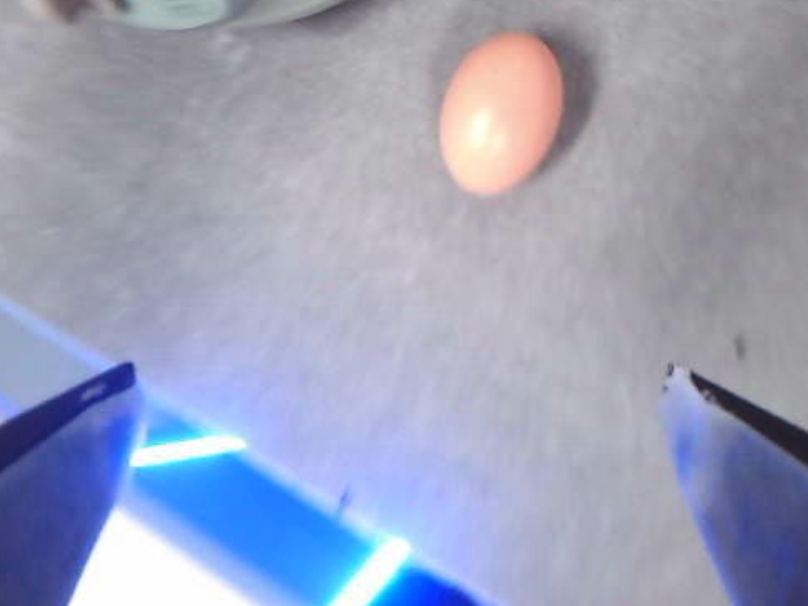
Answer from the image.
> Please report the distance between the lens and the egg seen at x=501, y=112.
Maybe 264 millimetres.
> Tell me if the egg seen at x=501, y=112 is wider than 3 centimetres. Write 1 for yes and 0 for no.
1
